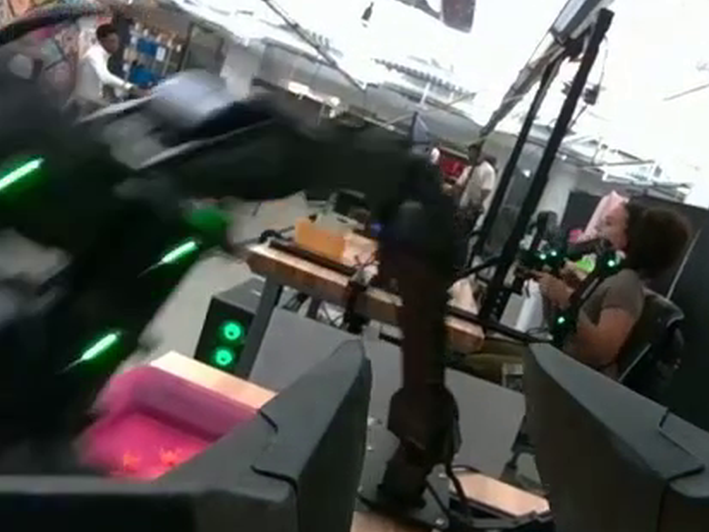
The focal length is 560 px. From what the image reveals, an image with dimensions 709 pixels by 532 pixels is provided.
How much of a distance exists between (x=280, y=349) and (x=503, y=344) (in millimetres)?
732

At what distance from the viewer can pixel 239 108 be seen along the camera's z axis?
28.6 cm

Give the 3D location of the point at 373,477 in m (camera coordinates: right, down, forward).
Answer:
(0.025, 0.274, 0.712)

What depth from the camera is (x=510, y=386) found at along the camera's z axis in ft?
5.724

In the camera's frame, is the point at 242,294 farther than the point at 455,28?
No

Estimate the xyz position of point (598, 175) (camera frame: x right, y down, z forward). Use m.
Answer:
(2.136, -0.789, 4.713)

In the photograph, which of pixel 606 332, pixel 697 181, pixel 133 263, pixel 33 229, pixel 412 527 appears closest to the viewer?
pixel 33 229

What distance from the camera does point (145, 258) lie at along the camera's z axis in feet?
0.911

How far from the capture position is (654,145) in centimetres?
449.6

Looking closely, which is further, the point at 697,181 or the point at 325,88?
the point at 325,88

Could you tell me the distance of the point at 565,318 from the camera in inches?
71.13

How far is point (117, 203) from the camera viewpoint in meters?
0.258

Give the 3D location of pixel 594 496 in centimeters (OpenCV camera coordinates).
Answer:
(3.2, 3.1, 7.2)

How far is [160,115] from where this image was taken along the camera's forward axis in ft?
0.969

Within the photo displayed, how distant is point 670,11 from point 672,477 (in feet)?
16.338

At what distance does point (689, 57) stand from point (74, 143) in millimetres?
5173

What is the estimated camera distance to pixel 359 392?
0.087 metres

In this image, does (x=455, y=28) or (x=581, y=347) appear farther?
(x=455, y=28)

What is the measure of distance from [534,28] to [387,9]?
54.71 inches

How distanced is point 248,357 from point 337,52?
171.65 inches

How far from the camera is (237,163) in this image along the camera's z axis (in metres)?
0.284

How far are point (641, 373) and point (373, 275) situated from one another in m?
0.966

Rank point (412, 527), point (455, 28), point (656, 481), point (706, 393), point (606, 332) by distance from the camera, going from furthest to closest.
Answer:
point (455, 28) → point (706, 393) → point (606, 332) → point (412, 527) → point (656, 481)
